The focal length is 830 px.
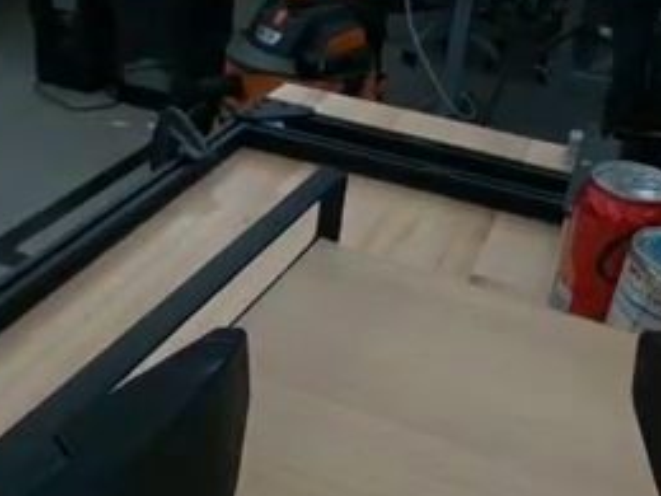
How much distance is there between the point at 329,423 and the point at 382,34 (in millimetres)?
2509

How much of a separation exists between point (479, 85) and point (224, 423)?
10.769 ft

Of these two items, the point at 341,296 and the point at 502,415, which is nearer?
the point at 502,415

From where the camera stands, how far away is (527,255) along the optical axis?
0.662 meters

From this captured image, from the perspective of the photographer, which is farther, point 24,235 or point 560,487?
point 24,235

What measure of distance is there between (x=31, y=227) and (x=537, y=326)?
207.4cm

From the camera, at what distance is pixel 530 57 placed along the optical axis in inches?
140.26

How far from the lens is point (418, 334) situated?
0.305 meters

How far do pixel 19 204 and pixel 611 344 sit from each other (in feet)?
7.283

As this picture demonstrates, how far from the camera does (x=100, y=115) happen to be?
2.879 m

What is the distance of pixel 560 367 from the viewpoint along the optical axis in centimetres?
29.7

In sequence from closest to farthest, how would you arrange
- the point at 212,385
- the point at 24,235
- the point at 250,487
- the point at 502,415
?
1. the point at 212,385
2. the point at 250,487
3. the point at 502,415
4. the point at 24,235

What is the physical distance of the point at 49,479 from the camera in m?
0.067

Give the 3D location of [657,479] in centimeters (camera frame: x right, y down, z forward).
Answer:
(4.0, 2.8, 9.8)

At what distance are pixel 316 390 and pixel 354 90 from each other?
7.152 ft

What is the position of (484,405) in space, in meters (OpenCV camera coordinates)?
(0.052, 0.053, 0.275)

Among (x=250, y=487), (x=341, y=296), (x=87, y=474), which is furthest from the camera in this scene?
(x=341, y=296)

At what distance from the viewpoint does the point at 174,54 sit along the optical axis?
9.532 ft

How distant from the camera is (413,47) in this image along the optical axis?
3.379 metres

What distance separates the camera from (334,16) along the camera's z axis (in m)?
2.369

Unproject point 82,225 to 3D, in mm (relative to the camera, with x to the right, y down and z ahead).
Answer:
(-178, -17, 603)

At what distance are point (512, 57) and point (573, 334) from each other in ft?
11.238

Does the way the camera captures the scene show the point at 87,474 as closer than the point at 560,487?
Yes
